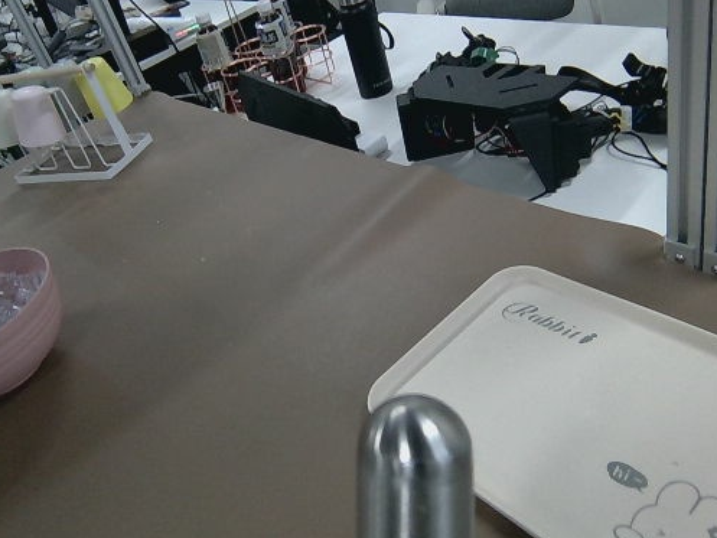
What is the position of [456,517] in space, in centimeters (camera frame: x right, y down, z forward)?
(1.7, 4.3, 11.8)

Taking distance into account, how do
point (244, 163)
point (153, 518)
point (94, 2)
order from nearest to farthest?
point (153, 518)
point (244, 163)
point (94, 2)

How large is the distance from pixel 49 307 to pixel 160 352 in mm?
125

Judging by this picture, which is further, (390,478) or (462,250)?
(462,250)

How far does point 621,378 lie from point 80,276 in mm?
678

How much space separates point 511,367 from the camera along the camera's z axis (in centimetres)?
57.0

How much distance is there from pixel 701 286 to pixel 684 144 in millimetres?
130

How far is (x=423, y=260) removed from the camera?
0.712 meters

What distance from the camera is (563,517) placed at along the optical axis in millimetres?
457

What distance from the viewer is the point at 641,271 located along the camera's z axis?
24.17 inches

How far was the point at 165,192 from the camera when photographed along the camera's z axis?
101.2 cm

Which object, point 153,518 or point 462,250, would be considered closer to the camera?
point 153,518

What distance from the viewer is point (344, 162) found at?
93.8 centimetres

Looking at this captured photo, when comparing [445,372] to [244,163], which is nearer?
[445,372]

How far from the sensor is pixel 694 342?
1.765ft

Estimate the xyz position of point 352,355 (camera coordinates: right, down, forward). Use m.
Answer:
(-0.005, 0.081, 0.631)

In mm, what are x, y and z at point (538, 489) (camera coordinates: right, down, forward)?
(127, 155, 477)

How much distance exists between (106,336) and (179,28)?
156.2 centimetres

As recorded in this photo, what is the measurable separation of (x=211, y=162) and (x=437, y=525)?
3.270 ft

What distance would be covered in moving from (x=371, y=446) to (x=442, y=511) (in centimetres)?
1.7

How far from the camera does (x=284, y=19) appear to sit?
4.649 ft

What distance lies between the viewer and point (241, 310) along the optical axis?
0.731 meters

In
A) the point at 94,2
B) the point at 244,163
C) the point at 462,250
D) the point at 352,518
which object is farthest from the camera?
the point at 94,2
